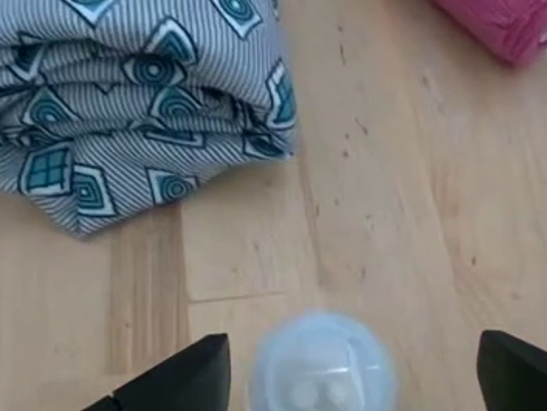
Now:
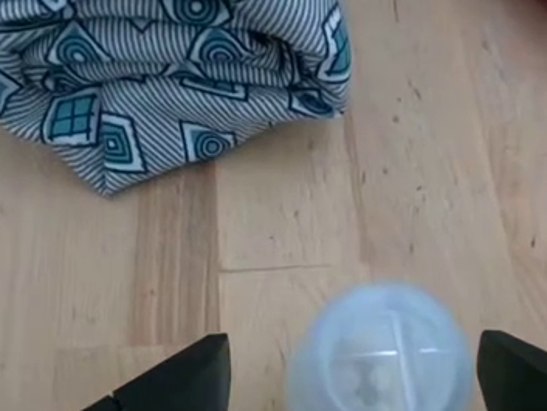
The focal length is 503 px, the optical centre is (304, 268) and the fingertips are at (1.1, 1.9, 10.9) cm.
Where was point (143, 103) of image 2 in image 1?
[111, 154]
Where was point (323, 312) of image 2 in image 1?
[283, 336]
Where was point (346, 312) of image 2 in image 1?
[303, 334]
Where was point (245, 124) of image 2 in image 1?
[205, 168]
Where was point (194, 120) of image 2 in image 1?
[158, 166]
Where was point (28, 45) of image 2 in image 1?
[4, 109]
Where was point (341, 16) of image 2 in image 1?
[285, 70]
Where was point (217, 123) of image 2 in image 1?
[179, 168]
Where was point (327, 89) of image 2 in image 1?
[276, 134]
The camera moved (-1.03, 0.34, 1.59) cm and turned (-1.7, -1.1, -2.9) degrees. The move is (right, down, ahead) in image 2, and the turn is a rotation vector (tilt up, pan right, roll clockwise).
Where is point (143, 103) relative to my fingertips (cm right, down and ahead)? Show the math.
Match in image 1: (111, 154)
Lens distortion: small
Corrected for the turn = (111, 154) rotated by (1.7, 1.1, 2.9) degrees = (127, 130)
Disparity in y = 130 − 103 = 27 px
Pixels from centre = 130 − 268 = -138 px
Depth = (focal length × move down − pixels from centre × move ahead) ÷ disparity = (503 × 0.34 − (-138) × 1.59) ÷ 27 = (171.02 − (-219.42)) ÷ 27 = 390.44 ÷ 27 = 14.5 cm
Right of the camera = (x − centre x) × depth ÷ focal length = (143 − 304) × 14.5 ÷ 503 = -4.6 cm
Down from the camera = (y − centre y) × depth ÷ focal length = (103 − 268) × 14.5 ÷ 503 = -4.8 cm
From the fingertips = (right, down, depth) − fingertips = (-4.6, -4.8, 14.5) − (1.1, 1.9, 10.9) = (-5.7, -6.7, 3.6) cm
Between the fingers? no
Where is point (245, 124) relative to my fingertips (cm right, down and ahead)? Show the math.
Match in image 1: (205, 168)
Lens distortion: small
Corrected for the turn = (205, 168) rotated by (1.7, 1.1, 2.9) degrees = (220, 148)
Disparity in x = 220 − 245 = -25 px
Pixels from centre = 220 − 304 = -84 px
Depth = (focal length × move right − pixels from centre × move ahead) ÷ disparity = (503 × (-1.03) − (-84) × 1.59) ÷ (-25) = (-518.09 − (-133.56)) ÷ (-25) = -384.53 ÷ (-25) = 15.4 cm
Right of the camera = (x − centre x) × depth ÷ focal length = (245 − 304) × 15.4 ÷ 503 = -1.8 cm
Down from the camera = (y − centre y) × depth ÷ focal length = (124 − 268) × 15.4 ÷ 503 = -4.4 cm
From the fingertips = (right, down, depth) − fingertips = (-1.8, -4.4, 15.4) − (1.1, 1.9, 10.9) = (-2.9, -6.3, 4.5) cm
Between the fingers? no
